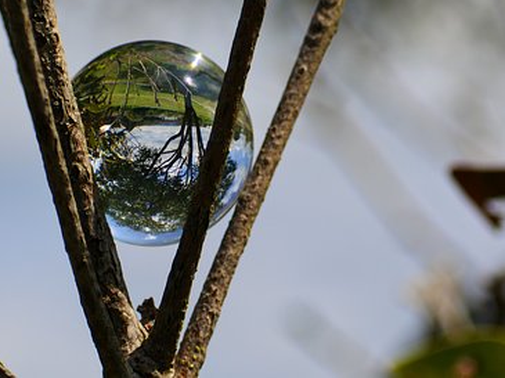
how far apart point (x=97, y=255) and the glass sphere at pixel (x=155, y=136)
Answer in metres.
Estimated: 0.085 m.
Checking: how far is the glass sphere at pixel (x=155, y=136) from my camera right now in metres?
I'd say 0.670 m.
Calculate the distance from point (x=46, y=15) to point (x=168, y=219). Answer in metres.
Somewhere around 0.111 m.
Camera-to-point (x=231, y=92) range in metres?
Roughly 0.572 m.
